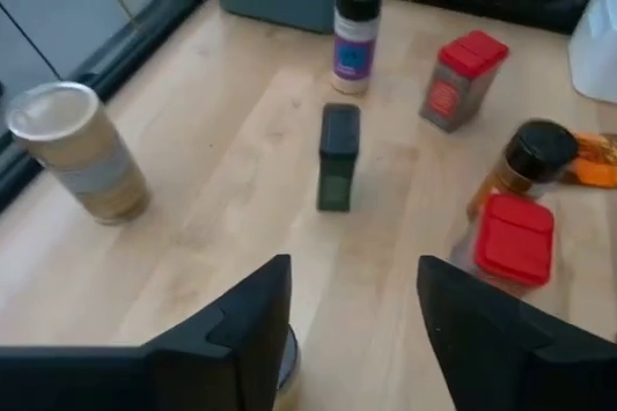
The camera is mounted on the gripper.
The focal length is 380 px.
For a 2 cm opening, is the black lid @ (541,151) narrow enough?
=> no
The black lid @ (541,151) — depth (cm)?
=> 25.9 cm
